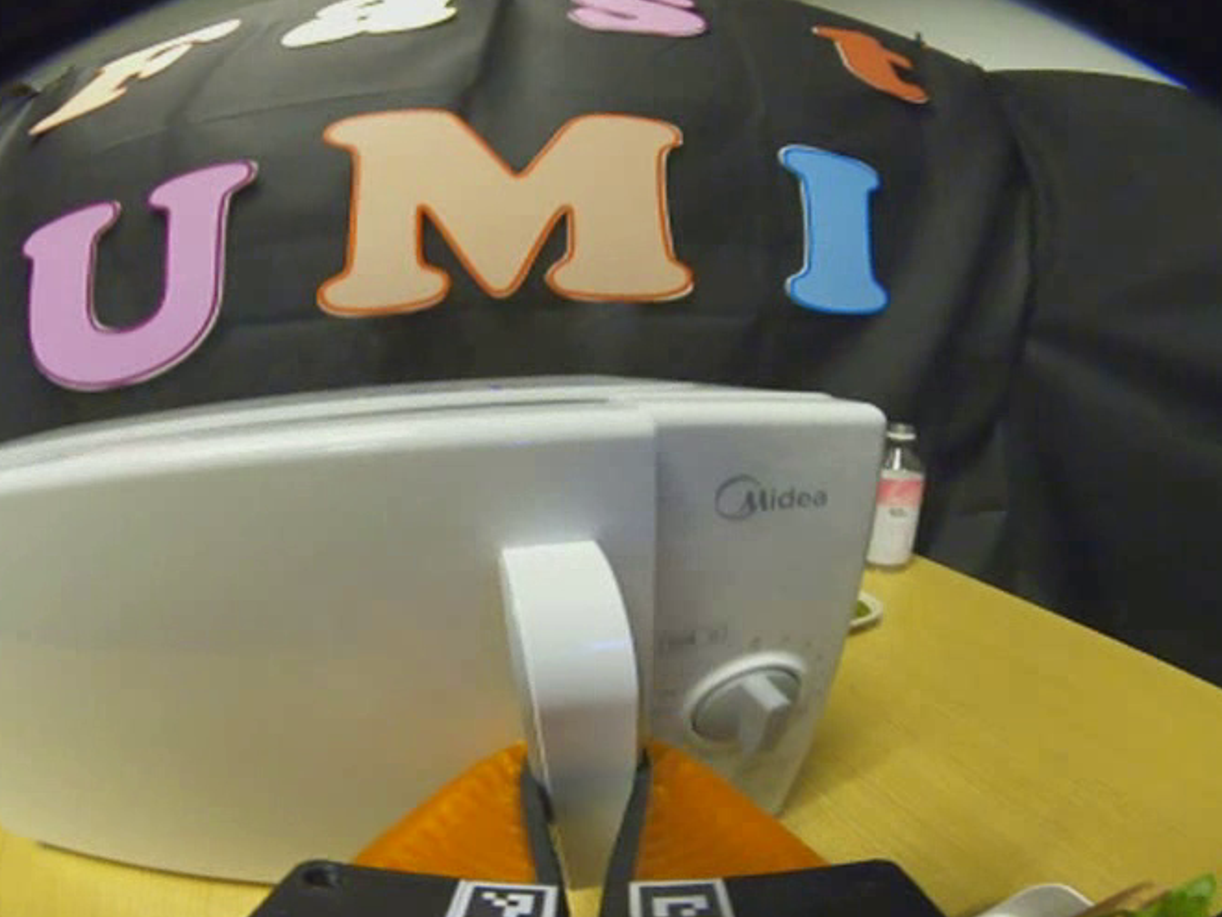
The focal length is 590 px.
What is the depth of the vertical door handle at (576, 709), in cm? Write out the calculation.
Physical span ≈ 2.2 cm
Edges: (526, 718), (639, 700)
Span in pixels = √((639 − 526)² + (718 − 700)²) = 114 px
Distance = focal length × physical span / span in pixels = 590 × 2.2 / 114 = 11.4 cm
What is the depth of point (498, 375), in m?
0.51
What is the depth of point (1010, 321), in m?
0.54
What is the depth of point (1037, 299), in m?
0.53
